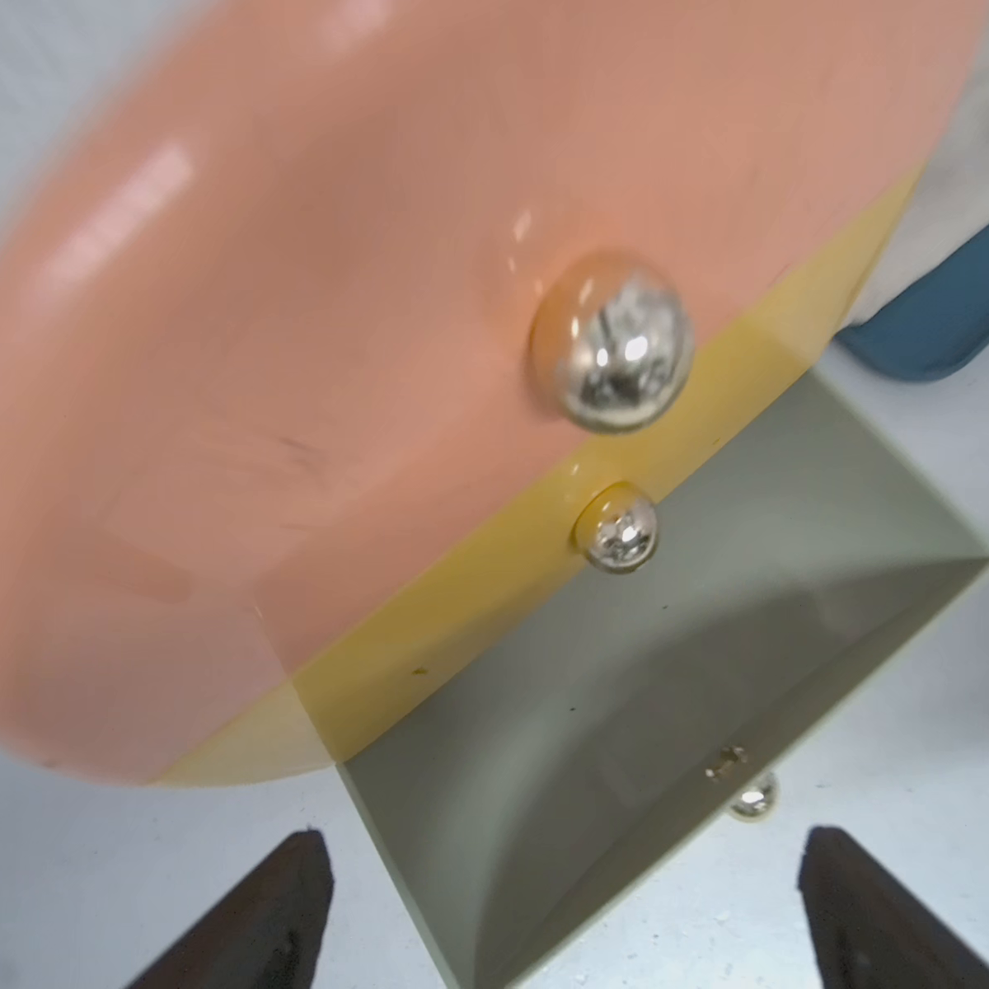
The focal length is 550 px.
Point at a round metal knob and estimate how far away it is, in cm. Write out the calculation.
Position in the image: (614, 331)
Opposite edges: (552, 287), (672, 401)
Size in pixels = sqrt((672 - 552)^2 + (401 - 287)^2) = 166 px
Physical size ≈ 1.9 cm
Distance = focal length * physical size / size in pixels = 550 * 1.9 / 166 = 6.3 cm
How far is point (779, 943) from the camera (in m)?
0.236
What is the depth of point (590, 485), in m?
0.136
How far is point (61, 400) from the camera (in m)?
0.048
